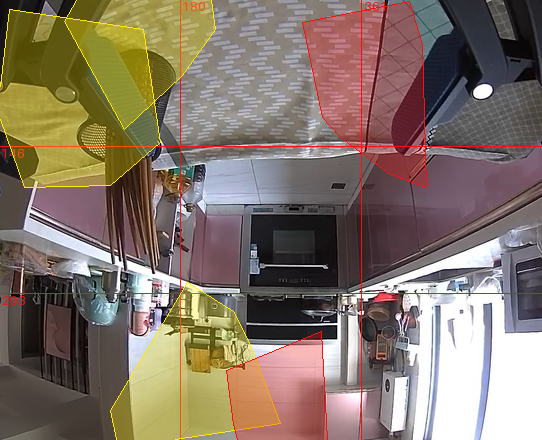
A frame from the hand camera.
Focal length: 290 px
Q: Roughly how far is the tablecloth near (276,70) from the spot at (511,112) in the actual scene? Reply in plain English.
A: The spot at (511,112) lies at a distance from the tablecloth near (276,70) of about 1.0 feet.
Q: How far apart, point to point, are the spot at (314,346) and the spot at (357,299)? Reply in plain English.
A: The vector from the spot at (314,346) to the spot at (357,299) has a length of 2.2 feet.
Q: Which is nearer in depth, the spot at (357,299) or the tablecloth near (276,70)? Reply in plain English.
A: In this photo, of the spot at (357,299) and the tablecloth near (276,70), the one closer to the camera is the tablecloth near (276,70).
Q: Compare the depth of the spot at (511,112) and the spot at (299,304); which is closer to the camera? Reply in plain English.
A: Checking the spot at (511,112) against the spot at (299,304), the one with less depth is the spot at (511,112).
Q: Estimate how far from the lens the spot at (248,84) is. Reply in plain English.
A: Relative to the camera, the spot at (248,84) sits at a depth of 1.0 feet.
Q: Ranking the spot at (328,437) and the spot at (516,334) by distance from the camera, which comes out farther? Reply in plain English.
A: As for the spot at (328,437) and the spot at (516,334), the farther away is the spot at (328,437).
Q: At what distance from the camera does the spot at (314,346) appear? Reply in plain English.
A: Looking through the camera, the spot at (314,346) is about 8.9 feet away.
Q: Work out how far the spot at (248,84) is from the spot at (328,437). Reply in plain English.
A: A straight line from the spot at (248,84) to the spot at (328,437) would be 9.6 feet long.
